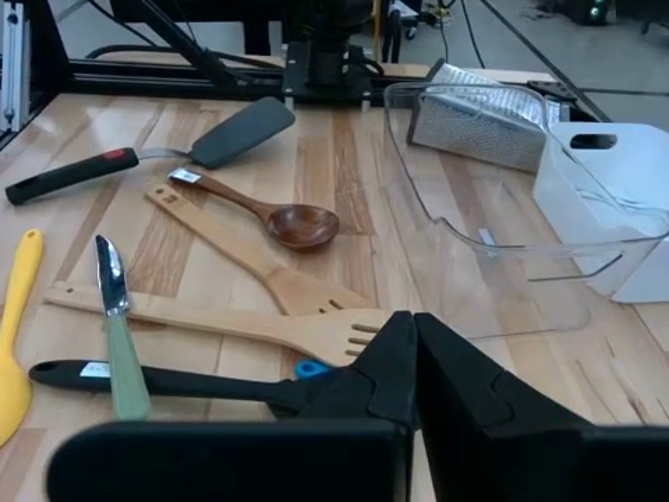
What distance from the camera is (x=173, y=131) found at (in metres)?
0.578

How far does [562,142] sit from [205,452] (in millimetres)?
529

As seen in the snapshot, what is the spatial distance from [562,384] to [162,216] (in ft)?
1.254

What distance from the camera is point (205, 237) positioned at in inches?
16.75

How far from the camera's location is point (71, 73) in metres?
0.643

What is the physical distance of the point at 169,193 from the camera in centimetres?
46.8

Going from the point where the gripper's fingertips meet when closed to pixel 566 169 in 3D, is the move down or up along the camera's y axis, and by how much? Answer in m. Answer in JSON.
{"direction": "up", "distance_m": 0.099}

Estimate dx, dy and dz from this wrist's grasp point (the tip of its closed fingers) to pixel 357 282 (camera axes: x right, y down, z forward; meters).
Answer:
(0.001, 0.008, 0.288)

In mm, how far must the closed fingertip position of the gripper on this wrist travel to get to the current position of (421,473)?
208

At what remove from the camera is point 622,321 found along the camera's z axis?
37.1 cm

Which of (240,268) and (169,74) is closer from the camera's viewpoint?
(240,268)

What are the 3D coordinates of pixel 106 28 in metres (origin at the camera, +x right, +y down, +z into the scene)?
(-0.383, -0.377, 0.799)

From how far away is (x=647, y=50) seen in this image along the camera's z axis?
3787 millimetres

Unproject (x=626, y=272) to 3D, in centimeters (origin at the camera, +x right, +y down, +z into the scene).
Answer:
(21.8, 1.6, 32.0)

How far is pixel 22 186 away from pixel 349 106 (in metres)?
0.404

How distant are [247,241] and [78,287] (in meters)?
0.138

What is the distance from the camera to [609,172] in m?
0.495

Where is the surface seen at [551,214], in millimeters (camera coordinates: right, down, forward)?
(229, -39, 459)

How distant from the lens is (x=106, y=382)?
29.8 centimetres

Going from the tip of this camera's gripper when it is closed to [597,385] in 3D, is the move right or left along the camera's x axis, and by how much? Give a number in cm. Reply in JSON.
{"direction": "right", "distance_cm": 17.7}

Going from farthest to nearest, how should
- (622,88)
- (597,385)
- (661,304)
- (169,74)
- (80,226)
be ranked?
(622,88) > (169,74) > (80,226) > (661,304) > (597,385)

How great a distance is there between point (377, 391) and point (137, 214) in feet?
1.436

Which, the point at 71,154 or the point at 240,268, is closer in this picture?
the point at 240,268

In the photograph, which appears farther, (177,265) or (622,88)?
(622,88)

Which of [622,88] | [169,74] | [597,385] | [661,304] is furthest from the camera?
[622,88]

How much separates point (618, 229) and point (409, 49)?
3344 millimetres

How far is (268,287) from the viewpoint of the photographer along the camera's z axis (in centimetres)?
38.3
